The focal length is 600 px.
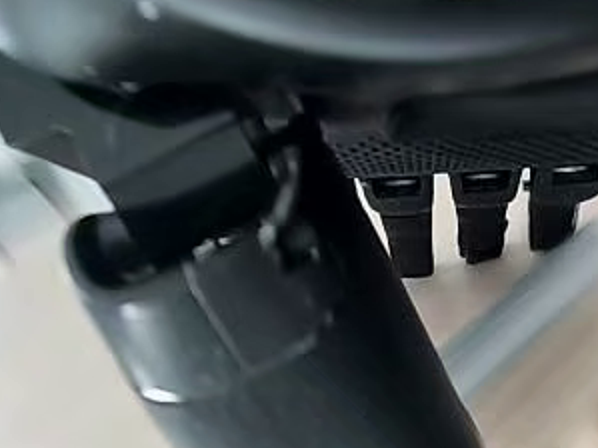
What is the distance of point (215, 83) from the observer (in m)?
0.060

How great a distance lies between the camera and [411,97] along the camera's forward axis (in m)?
0.061

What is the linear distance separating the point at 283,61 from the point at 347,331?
0.085 feet

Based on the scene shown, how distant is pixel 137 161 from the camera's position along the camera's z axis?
0.062 meters

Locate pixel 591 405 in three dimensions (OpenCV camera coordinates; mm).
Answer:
(75, 46, 141)

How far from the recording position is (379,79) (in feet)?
0.189

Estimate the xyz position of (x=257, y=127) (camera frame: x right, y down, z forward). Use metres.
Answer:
(-0.004, -0.009, 0.062)

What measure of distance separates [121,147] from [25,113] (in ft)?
0.033

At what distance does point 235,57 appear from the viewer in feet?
0.187

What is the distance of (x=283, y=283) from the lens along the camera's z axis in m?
0.060

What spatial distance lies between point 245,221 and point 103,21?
0.74 inches

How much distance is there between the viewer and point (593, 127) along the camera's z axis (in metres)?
0.063

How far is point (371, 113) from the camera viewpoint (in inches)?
2.55

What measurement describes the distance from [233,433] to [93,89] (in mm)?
35

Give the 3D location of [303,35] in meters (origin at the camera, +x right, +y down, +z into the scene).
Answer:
(0.001, -0.015, 0.052)

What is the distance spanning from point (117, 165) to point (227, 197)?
0.010 meters

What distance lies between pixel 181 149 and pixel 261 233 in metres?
0.010

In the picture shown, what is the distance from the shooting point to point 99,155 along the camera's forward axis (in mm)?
63
